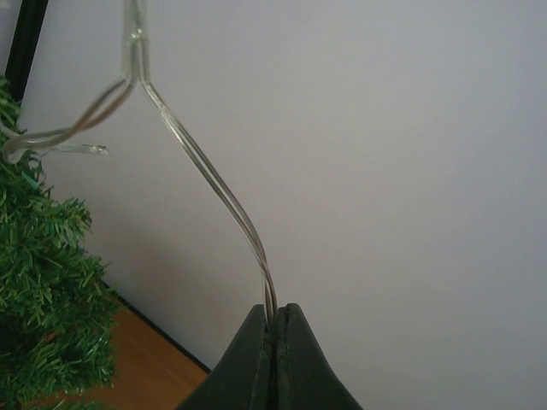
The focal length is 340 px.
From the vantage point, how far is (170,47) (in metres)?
0.600

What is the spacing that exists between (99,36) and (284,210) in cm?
50.5

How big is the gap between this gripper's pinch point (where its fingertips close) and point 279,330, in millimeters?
16

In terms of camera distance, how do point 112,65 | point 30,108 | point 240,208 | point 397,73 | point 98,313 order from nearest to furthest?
point 98,313 → point 397,73 → point 240,208 → point 112,65 → point 30,108

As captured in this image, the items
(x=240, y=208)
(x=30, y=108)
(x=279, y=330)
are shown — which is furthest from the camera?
(x=30, y=108)

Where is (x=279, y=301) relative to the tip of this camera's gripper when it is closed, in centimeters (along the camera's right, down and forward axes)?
(1.1, 14.8, 52.1)

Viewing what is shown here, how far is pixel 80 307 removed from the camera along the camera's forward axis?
27.5 cm

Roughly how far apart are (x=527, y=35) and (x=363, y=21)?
212mm

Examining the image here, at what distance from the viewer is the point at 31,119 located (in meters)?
0.755

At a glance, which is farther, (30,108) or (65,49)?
(30,108)

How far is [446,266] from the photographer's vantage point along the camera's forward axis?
513 millimetres

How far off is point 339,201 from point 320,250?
3.64 inches

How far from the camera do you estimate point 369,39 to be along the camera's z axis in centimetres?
49.2

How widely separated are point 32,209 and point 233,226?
0.395 metres

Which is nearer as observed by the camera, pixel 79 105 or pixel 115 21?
pixel 115 21

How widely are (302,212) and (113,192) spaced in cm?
40.8

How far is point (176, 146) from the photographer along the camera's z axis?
0.631 meters

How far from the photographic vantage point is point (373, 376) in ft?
1.914

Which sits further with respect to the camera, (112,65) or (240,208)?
(112,65)

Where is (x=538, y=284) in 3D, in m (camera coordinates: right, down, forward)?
(0.384, 0.118, 0.477)

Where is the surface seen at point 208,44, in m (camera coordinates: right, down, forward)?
(-0.111, -0.275, 0.576)

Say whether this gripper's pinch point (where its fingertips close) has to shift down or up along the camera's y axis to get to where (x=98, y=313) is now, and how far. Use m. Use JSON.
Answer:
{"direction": "down", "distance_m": 0.075}

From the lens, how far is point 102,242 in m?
0.735

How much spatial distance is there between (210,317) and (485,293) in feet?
1.604

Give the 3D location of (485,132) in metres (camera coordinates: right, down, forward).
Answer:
(0.297, -0.099, 0.465)

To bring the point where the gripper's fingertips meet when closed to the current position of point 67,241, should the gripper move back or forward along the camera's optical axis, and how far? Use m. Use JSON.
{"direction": "forward", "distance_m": 0.166}

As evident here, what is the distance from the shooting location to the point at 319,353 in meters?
0.065
